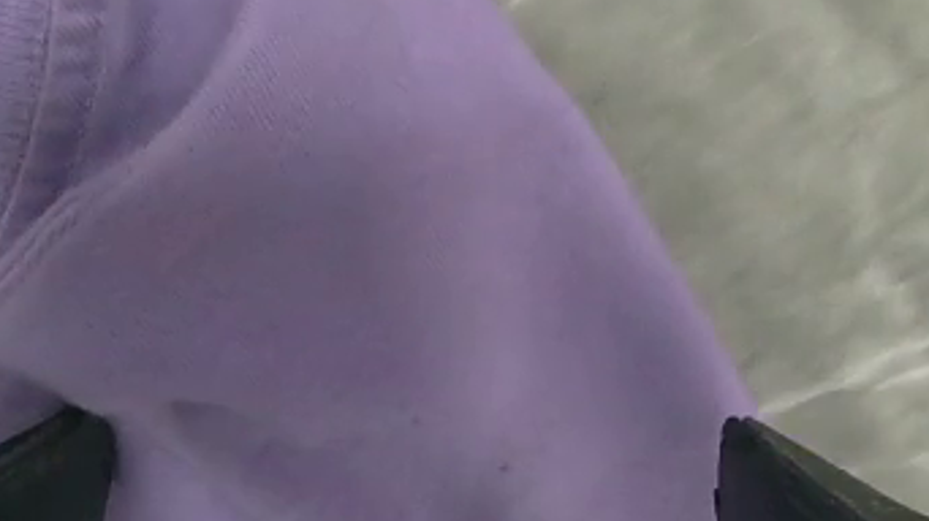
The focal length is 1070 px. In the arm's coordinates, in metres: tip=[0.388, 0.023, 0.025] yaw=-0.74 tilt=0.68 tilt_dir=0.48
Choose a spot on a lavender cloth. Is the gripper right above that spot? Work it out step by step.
Lavender cloth: pixel (221, 175)
Spot straight below the gripper: (398, 422)
Gap right in the picture ≈ -0.024 m
Gap up in the picture ≈ 0.036 m
Picture right, in the arm's axes = (cos(yaw), sin(yaw)) = (cos(-0.74), sin(-0.74)) = (0.738, -0.674)
Picture up, in the arm's axes = (-sin(yaw), cos(yaw)) = (0.674, 0.738)
Move = gap right * picture right + gap up * picture up = -0.024 * (0.738, -0.674) + 0.036 * (0.674, 0.738) = (0.007, 0.043) m
Goal = tip + move = (0.388, 0.023) + (0.007, 0.043) = (0.395, 0.066) m
Distance to move = sqrt(0.007^2 + 0.043^2) = 0.044 m
Lined up (within 0.02 m)? 0.044 >= 0.02, so no
